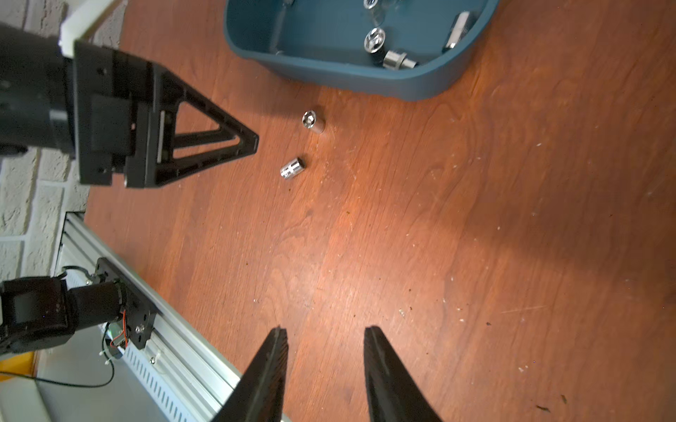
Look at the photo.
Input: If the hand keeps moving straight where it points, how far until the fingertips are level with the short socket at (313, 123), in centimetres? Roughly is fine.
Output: 19 centimetres
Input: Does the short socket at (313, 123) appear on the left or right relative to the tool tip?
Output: left
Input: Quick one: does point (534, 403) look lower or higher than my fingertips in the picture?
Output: lower
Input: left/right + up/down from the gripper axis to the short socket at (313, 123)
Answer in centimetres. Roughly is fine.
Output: left 2 centimetres, up 5 centimetres
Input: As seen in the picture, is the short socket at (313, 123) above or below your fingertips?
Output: above
